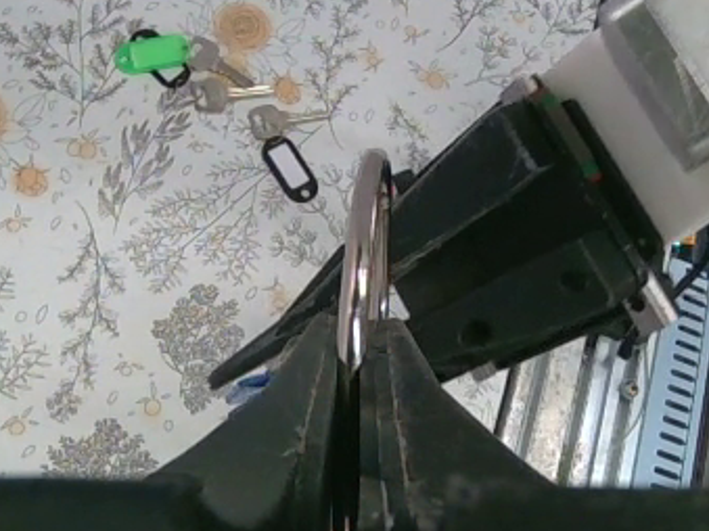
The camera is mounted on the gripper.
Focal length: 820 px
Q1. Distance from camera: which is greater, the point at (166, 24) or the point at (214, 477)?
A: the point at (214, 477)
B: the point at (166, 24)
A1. B

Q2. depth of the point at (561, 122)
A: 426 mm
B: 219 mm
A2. B

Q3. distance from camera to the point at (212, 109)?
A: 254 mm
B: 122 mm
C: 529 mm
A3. C

